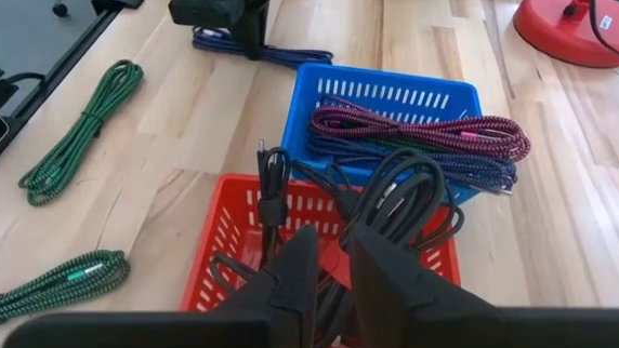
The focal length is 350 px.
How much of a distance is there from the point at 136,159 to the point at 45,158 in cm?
7.1

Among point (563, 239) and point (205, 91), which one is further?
point (205, 91)

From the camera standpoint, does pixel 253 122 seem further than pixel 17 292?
Yes

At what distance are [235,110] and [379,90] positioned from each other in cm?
14.0

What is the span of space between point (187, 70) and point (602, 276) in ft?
1.370

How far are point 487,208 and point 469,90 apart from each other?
10.1cm

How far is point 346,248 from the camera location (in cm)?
17.5

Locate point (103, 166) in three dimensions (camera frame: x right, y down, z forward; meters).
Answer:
(-0.178, -0.006, 0.297)

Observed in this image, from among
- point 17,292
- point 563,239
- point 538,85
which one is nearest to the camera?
point 17,292

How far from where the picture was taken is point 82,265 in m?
0.235

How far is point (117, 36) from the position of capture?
0.409 metres

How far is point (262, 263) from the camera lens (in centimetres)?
22.2

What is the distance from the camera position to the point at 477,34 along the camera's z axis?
45.8 cm

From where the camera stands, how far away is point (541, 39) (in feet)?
1.434

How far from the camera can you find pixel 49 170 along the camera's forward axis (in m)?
0.279

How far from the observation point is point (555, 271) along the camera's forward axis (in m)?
0.268

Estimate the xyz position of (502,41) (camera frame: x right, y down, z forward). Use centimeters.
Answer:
(24.6, -16.9, 45.2)

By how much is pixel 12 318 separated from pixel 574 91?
1.823 feet

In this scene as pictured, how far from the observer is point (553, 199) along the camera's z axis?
309 mm

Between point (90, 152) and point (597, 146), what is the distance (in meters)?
0.482

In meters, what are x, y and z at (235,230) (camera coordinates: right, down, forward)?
(-0.052, 0.040, 0.244)

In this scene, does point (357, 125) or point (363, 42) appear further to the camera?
point (363, 42)

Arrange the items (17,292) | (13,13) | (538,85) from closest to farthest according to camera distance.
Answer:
1. (17,292)
2. (538,85)
3. (13,13)
